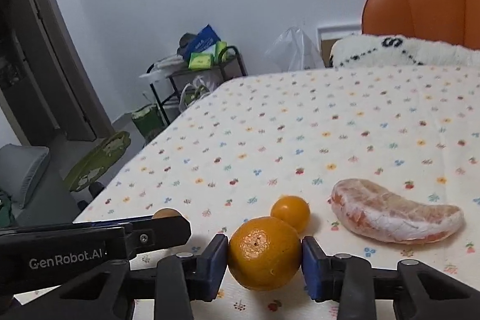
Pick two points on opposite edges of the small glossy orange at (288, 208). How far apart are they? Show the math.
Actual size ≈ 2.5 cm
Endpoints: (276, 200), (309, 222)
Apparent size = √((309 − 276)² + (222 − 200)²) = 40 px
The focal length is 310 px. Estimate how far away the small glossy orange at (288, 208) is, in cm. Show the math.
Distance from the camera = focal length × actual size ÷ apparent size = 310 × 2.5 ÷ 40 = 19.4 cm
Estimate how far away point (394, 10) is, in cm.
62.2
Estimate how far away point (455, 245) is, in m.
0.16
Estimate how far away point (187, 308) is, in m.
0.07
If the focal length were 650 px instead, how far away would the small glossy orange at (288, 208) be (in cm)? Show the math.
Distance from the camera = focal length × actual size ÷ apparent size = 650 × 2.5 ÷ 40 = 40.6 cm
